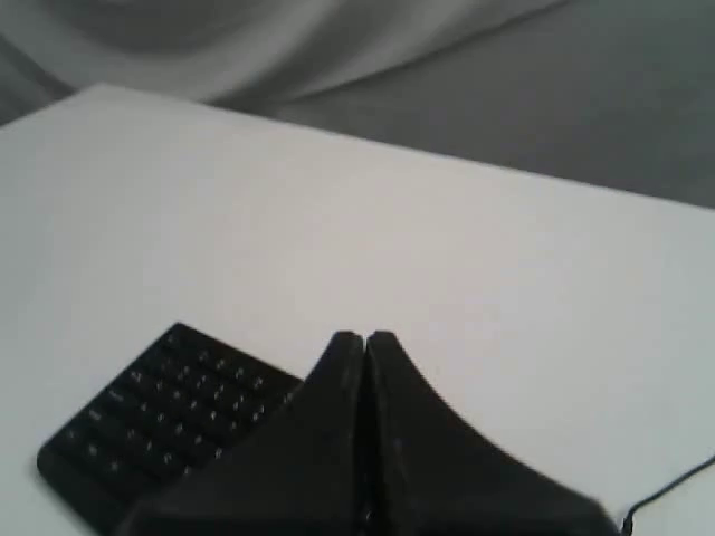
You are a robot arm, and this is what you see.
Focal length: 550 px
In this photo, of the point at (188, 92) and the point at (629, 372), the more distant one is the point at (188, 92).
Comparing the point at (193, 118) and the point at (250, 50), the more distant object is the point at (250, 50).
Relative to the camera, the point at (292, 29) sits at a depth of 114.3 cm.
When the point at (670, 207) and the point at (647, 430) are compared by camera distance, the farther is the point at (670, 207).
